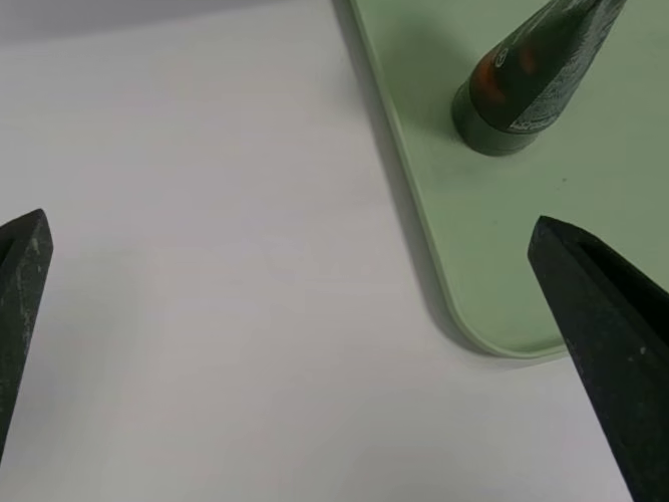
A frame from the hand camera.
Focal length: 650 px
From the viewpoint of this photo, the tube at (543, 58) is 28.1 cm away.
The point at (470, 327) has a depth from the camera of 32.0 cm.
In this image, the depth of the point at (242, 80) is roughly 34.6 cm.
Between the point at (107, 492) and the point at (546, 336), the one closer to the camera is the point at (107, 492).
Relative to the camera, the point at (31, 435) sits at a depth of 27.0 cm.
The real-world distance between the tube at (543, 58) and the point at (155, 363) is approximately 21.3 cm.
The distance from the camera to the point at (155, 363) is 29.1 cm.
